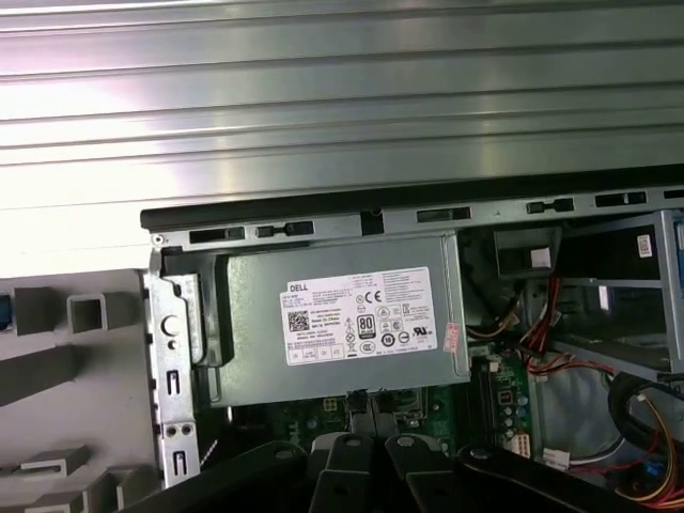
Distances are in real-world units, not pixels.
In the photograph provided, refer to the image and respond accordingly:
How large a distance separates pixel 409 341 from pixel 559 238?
9.6 centimetres

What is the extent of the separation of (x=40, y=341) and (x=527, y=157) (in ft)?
1.489

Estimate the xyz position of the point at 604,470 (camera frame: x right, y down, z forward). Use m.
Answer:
(0.227, 0.181, 0.361)

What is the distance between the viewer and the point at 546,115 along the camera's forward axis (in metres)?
0.379

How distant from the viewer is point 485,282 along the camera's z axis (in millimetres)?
368

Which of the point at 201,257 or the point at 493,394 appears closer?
the point at 201,257

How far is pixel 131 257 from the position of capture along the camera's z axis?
36.7 cm

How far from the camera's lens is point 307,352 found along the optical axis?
0.213 m

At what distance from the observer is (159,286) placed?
0.198 m

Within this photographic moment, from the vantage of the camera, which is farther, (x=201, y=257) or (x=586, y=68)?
(x=586, y=68)

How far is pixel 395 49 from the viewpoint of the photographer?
1.238 feet

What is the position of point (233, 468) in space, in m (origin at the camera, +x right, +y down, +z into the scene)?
(-0.025, 0.048, 0.098)

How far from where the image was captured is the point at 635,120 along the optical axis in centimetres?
38.1

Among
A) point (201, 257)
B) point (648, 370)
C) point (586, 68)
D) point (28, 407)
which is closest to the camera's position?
point (201, 257)

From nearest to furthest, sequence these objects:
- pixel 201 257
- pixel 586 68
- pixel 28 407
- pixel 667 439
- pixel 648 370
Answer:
pixel 201 257
pixel 648 370
pixel 667 439
pixel 28 407
pixel 586 68

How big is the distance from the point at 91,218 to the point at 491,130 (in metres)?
0.362

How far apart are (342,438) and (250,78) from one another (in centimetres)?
34.3

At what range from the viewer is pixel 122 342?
360 millimetres

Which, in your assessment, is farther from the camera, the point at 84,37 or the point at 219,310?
the point at 84,37

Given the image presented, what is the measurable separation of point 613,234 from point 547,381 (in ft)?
0.548

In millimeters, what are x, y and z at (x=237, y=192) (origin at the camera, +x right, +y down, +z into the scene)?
(-91, -60, 371)

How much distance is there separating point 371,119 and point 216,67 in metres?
0.145

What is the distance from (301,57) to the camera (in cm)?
37.5
